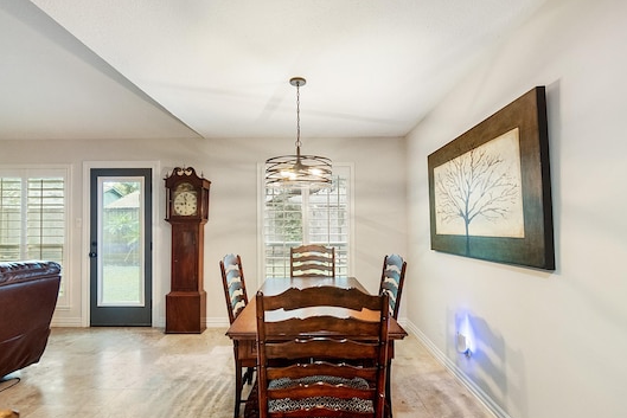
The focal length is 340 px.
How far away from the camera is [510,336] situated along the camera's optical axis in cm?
211

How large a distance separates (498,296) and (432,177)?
4.63 feet

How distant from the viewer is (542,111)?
5.93 feet

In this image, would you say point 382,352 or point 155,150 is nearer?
point 382,352

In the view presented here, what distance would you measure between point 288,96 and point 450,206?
1668mm

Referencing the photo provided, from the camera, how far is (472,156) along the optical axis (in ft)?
8.18

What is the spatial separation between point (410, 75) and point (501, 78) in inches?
25.5

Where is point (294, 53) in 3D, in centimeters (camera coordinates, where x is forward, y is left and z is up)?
(229, 13, 101)

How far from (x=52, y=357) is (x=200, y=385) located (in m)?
1.77

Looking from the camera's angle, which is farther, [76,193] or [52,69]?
[76,193]

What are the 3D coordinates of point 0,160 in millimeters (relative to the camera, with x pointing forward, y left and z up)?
(4439, 4148, 639)

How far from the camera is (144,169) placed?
444 centimetres

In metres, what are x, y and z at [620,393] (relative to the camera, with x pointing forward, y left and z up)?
(1.39, -1.22, -0.74)

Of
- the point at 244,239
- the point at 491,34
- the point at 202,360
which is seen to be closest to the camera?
the point at 491,34

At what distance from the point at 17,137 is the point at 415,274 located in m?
5.34

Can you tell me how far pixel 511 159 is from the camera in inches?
79.9

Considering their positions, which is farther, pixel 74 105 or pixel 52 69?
pixel 74 105

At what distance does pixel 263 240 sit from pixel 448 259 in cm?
226

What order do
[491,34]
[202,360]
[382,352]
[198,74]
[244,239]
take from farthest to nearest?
[244,239] > [202,360] > [198,74] > [491,34] > [382,352]

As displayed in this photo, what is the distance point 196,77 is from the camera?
258cm

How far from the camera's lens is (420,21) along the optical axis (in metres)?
1.96

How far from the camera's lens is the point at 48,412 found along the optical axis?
2.25 meters

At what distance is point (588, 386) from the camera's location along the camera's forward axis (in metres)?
1.54
